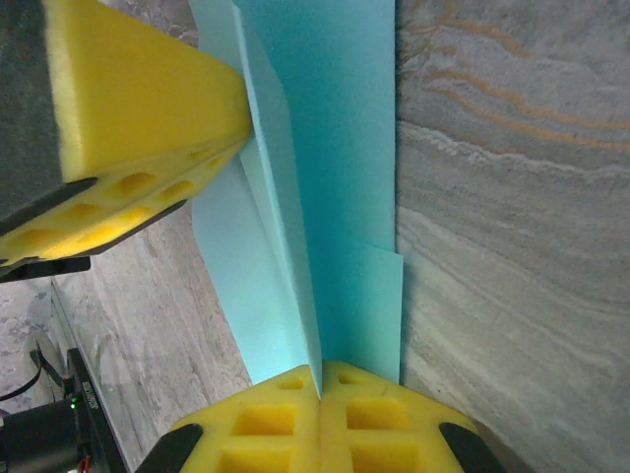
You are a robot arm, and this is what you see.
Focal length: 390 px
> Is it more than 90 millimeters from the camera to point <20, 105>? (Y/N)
N
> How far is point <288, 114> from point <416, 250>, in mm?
approx. 49 millimeters
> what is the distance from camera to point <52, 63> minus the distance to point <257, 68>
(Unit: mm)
approx. -32 millimeters
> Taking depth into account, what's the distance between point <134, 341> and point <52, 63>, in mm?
approx. 216 millimeters
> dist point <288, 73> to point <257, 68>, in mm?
approx. 8 millimeters
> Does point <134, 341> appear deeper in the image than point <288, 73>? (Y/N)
Y
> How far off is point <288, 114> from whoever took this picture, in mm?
approx. 100 millimeters
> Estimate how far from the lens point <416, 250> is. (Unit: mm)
approx. 79 millimeters
